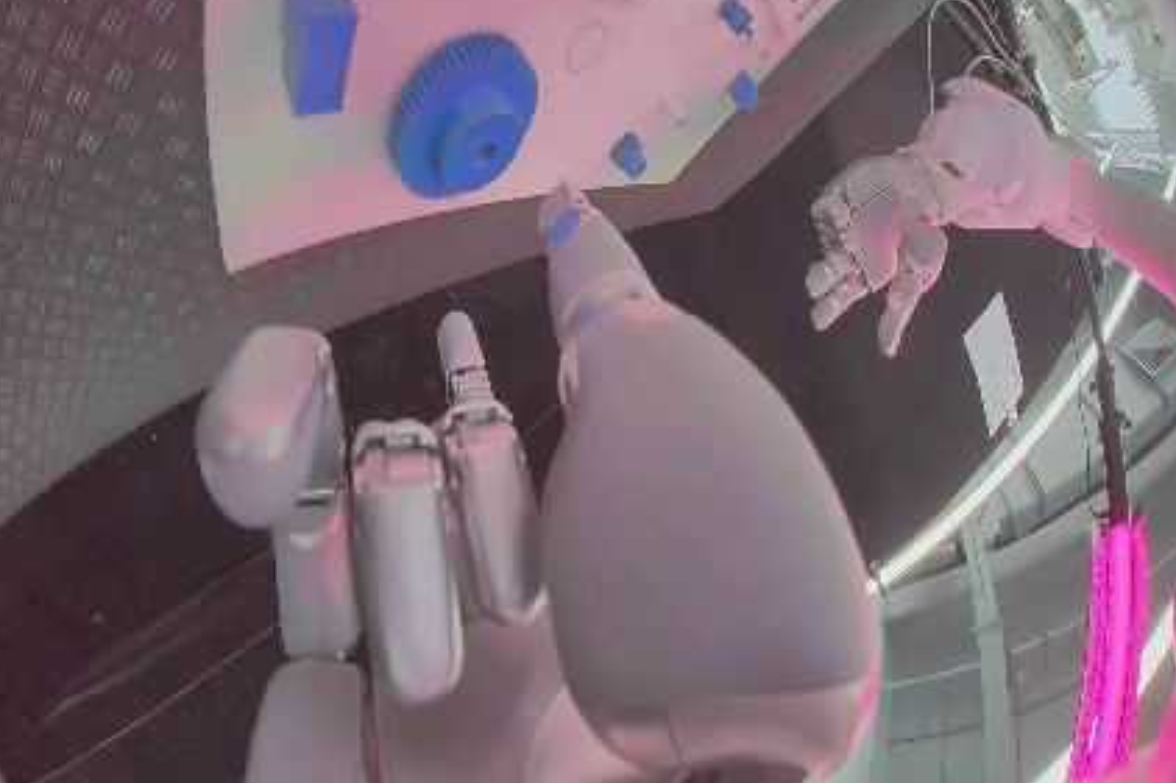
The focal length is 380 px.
If an ultrasonic sensor beside the lens pinged both, which echo would return first: the blue gear or the small blue block at (321, 18)?
[1] the small blue block [2] the blue gear
1
Would a person facing the camera need to reach to their right to get the small blue block at (321, 18)?
[1] no [2] yes
2
A person stands in front of the camera, facing it. Which of their hands, left or right, is farther from the small blue block at (321, 18)?
[1] left [2] right
1
If I tell someone to run a cable straight from the camera to one object, which needs more cable, the small blue block at (321, 18) or the blue gear?
[1] the small blue block [2] the blue gear
2
